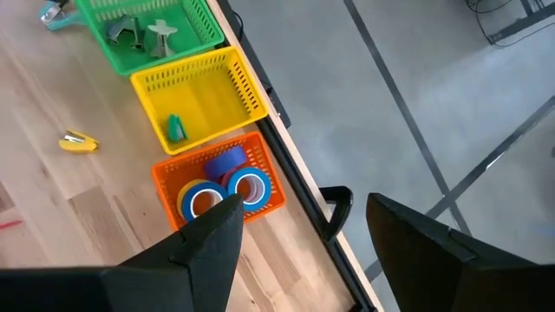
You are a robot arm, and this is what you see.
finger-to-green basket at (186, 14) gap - 44.3 cm
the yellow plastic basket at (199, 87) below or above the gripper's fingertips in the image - Above
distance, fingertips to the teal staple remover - 44.7 cm
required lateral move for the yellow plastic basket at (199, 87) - Left
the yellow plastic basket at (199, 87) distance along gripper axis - 34.7 cm
